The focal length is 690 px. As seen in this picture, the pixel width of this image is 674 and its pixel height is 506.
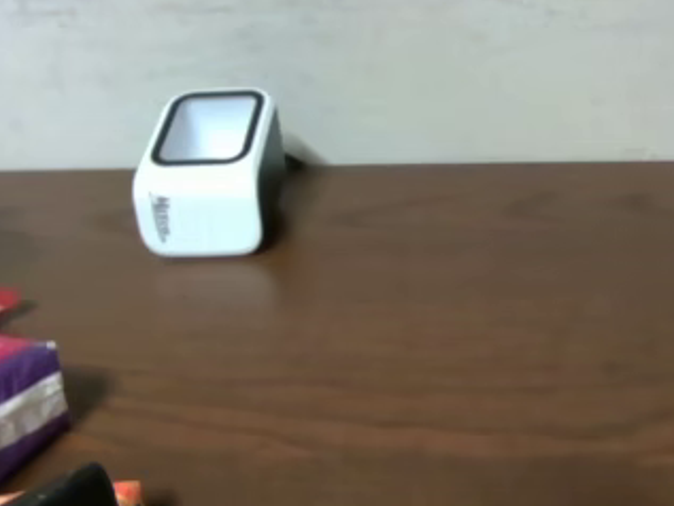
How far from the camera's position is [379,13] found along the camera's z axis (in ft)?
1.81

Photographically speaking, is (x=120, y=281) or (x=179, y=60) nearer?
(x=120, y=281)

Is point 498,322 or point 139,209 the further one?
point 139,209

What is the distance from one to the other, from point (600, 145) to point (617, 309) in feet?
0.73

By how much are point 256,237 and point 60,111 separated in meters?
0.28

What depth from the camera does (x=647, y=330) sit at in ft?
1.20

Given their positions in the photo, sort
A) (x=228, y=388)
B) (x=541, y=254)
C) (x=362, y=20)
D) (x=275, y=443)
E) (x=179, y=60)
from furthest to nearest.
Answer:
(x=179, y=60)
(x=362, y=20)
(x=541, y=254)
(x=228, y=388)
(x=275, y=443)

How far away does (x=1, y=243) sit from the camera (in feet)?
1.87

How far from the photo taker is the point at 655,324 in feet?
1.21

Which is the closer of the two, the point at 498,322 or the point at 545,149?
the point at 498,322

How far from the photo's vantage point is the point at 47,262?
53.3 centimetres

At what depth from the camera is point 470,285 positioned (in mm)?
432

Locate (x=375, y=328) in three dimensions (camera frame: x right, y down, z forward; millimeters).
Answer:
(24, 44, 406)

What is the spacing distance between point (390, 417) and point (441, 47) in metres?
0.33

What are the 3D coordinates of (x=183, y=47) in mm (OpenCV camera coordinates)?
(-124, -171, 606)

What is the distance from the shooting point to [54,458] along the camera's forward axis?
13.90 inches

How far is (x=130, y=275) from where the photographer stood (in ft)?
1.65

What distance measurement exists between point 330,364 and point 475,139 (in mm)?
283

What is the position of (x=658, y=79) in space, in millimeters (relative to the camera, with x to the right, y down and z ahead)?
(256, -140, 522)

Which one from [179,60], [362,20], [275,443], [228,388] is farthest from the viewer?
[179,60]

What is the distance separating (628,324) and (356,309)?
0.532 feet

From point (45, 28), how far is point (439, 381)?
1.552 feet

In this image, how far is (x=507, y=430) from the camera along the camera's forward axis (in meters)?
0.32
